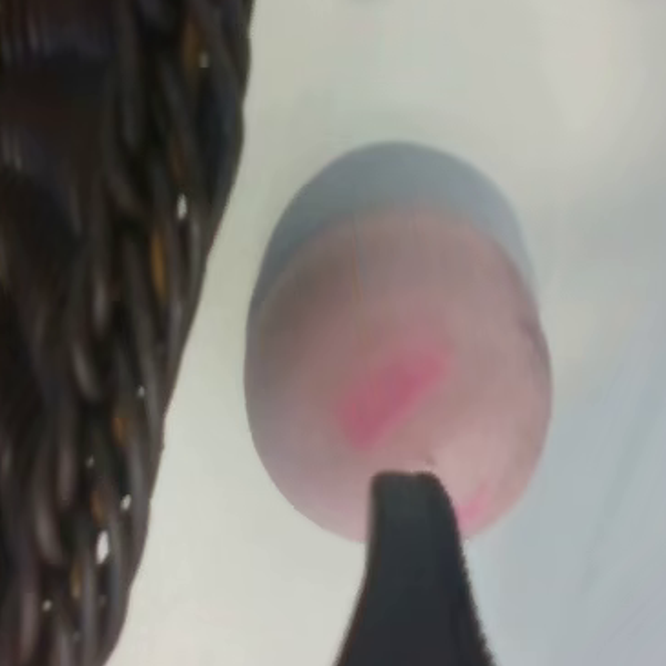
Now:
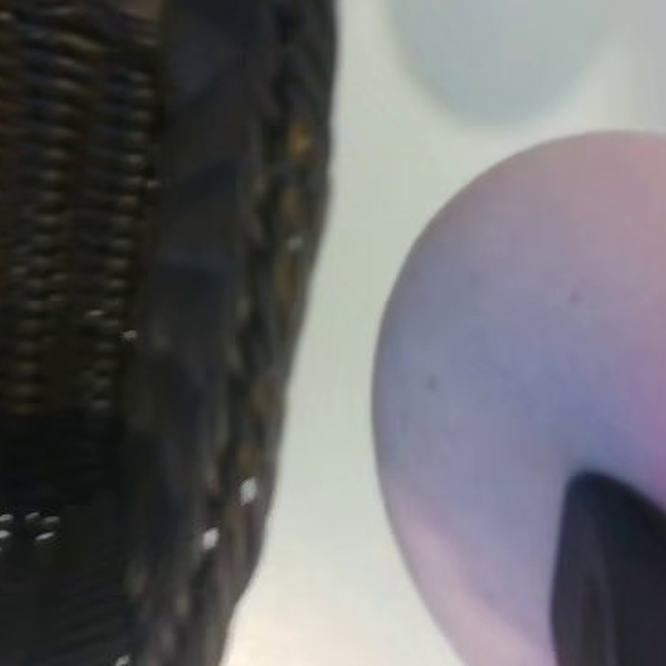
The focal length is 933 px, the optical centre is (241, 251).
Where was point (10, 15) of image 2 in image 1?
out of view
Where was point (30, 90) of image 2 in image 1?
out of view
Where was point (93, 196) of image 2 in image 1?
out of view
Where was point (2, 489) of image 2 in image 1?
out of view
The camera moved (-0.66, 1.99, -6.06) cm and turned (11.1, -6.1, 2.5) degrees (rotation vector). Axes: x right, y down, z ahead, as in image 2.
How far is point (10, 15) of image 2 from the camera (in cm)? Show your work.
Same point in image 1: out of view, so can't triangulate
Estimated depth ≈ 26.5 cm
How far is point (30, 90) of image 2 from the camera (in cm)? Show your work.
Same point in image 1: out of view, so can't triangulate
Estimated depth ≈ 27.0 cm
